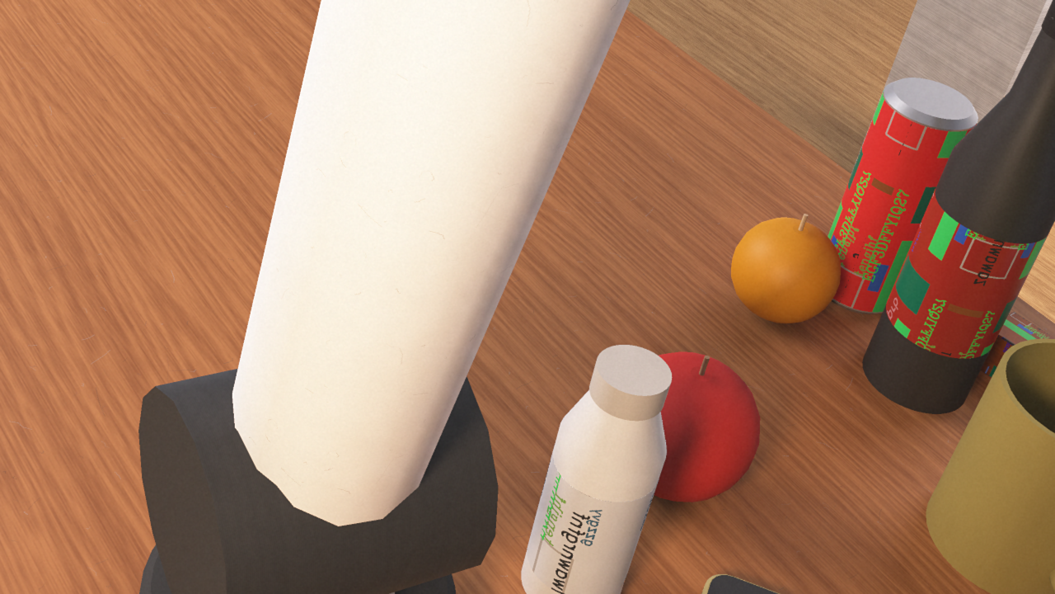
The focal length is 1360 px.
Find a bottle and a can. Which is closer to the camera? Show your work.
Bottle: pixel (601, 478), depth ≈ 53.1 cm
Can: pixel (894, 186), depth ≈ 75.1 cm
Depths: 53.1 < 75.1
Closer to the camera: bottle
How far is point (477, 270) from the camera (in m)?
0.362
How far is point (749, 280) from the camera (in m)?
0.757
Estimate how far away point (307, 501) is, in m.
0.440
